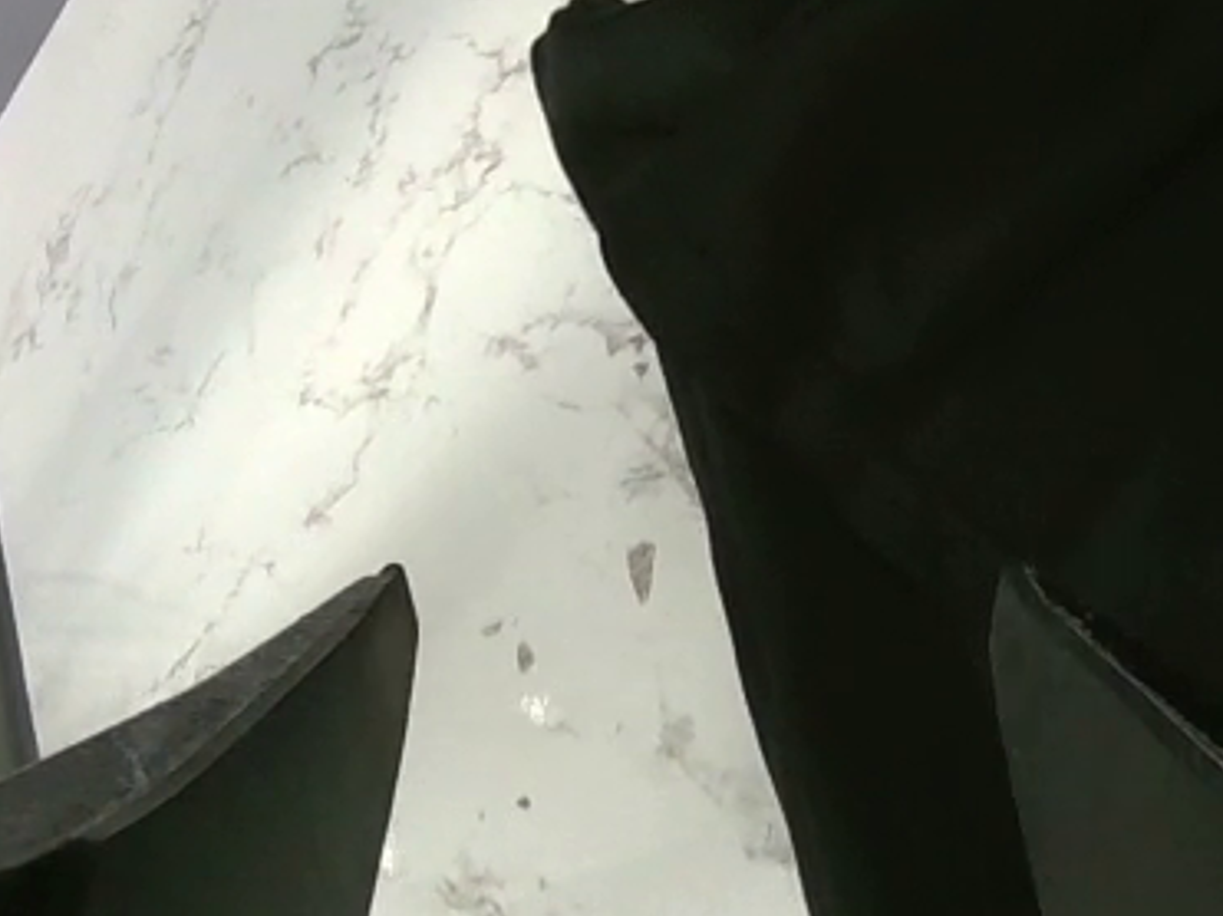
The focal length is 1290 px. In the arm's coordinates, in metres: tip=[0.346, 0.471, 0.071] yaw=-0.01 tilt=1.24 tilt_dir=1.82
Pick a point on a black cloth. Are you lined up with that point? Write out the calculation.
Black cloth: at (1218, 199)
Spot straight below the gripper: (925, 653)
Offset right in the picture: about 0.050 m
Offset up in the picture: about 0.058 m
Picture right, in the arm's axes = (cos(yaw), sin(yaw)) = (cos(-0.01), sin(-0.01)) = (1.000, -0.010)
Picture up, in the arm's axes = (-sin(yaw), cos(yaw)) = (0.010, 1.000)
Move = offset right * picture right + offset up * picture up = 0.050 * (1.000, -0.010) + 0.058 * (0.010, 1.000) = (0.051, 0.058) m
Target = tip + move = (0.346, 0.471) + (0.051, 0.058) = (0.397, 0.529) m
Length of the move = sqrt(0.051^2 + 0.058^2) = 0.077 m
Lined up (within 0.02 m)? 0.077 >= 0.02, so no
